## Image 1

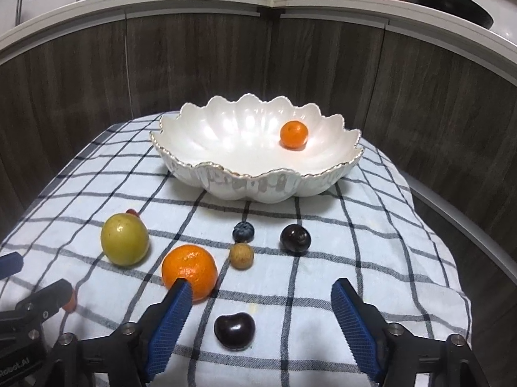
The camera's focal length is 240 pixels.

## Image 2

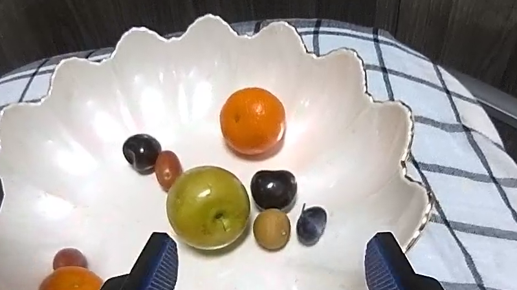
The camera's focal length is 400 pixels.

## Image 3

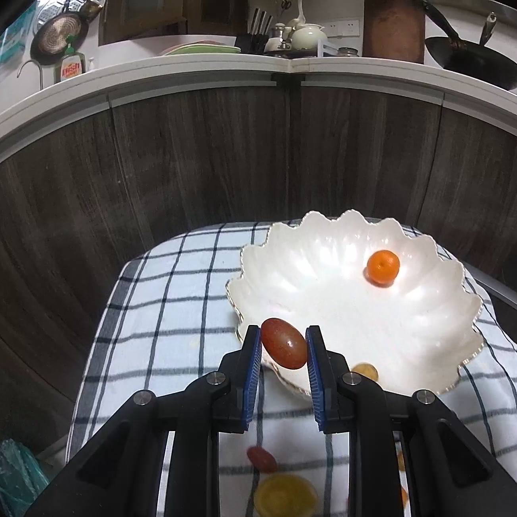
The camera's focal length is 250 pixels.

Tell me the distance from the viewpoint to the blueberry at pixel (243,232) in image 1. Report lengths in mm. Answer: Around 225 mm.
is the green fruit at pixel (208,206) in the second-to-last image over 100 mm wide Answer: Nope
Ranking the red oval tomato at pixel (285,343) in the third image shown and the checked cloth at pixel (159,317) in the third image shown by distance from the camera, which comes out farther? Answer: The checked cloth is deeper.
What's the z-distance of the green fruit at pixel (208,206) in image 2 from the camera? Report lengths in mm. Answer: About 210 mm.
